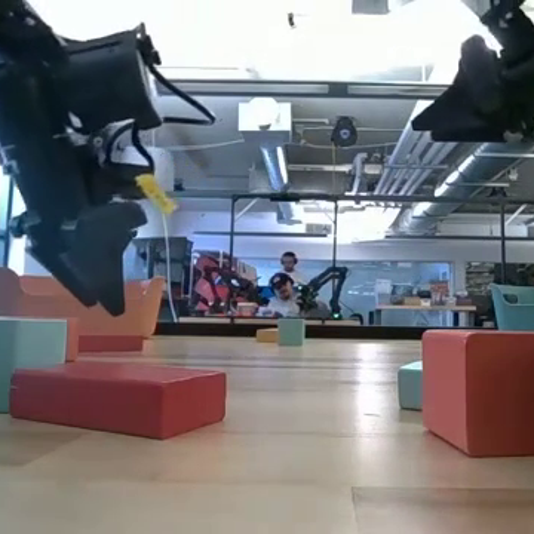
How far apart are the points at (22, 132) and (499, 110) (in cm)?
38.0
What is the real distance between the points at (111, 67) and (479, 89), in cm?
28.5
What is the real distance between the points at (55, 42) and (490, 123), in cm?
40.0
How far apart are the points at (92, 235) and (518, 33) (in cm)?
39.1
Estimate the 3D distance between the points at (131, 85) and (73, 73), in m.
0.043
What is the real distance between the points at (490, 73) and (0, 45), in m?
0.380
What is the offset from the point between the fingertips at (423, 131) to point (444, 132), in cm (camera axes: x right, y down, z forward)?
2.5, -0.2, 1.1
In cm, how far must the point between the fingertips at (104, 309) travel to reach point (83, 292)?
3.1
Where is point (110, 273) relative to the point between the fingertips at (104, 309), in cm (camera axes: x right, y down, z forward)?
2.3, -3.4, -4.1
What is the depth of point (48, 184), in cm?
38.6
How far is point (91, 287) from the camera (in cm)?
40.1
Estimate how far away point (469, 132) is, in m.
0.507
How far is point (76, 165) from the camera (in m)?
0.401
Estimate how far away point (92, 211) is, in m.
0.351
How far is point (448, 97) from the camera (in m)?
0.451
